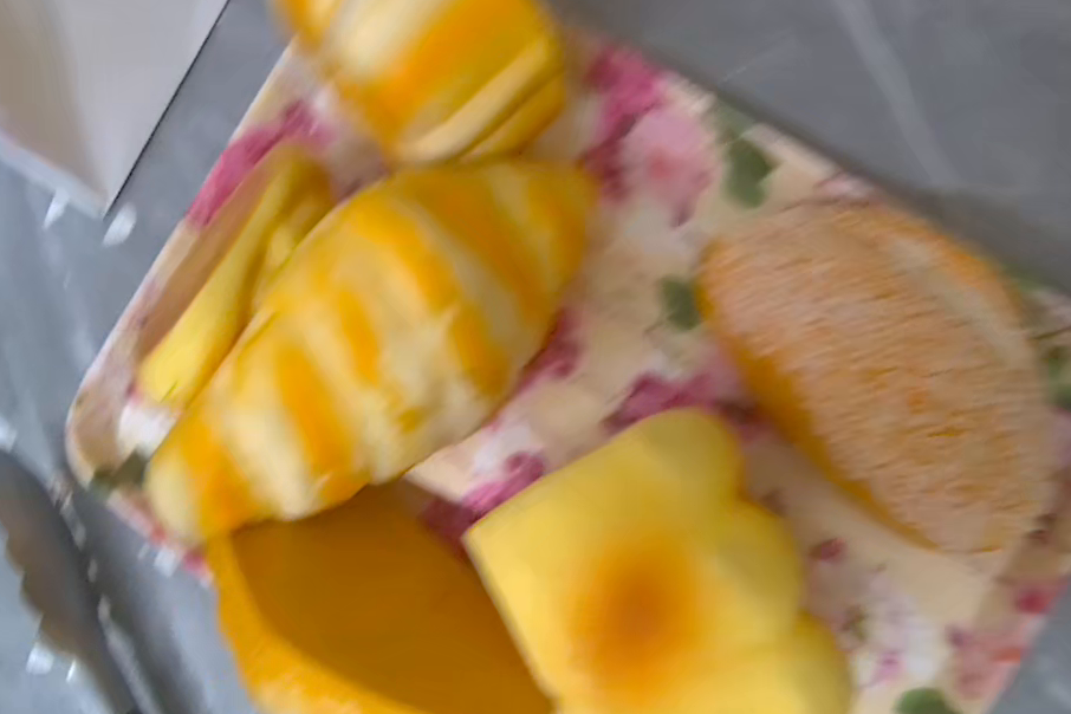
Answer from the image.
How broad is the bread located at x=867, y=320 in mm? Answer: 68
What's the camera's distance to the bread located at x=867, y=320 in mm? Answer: 208
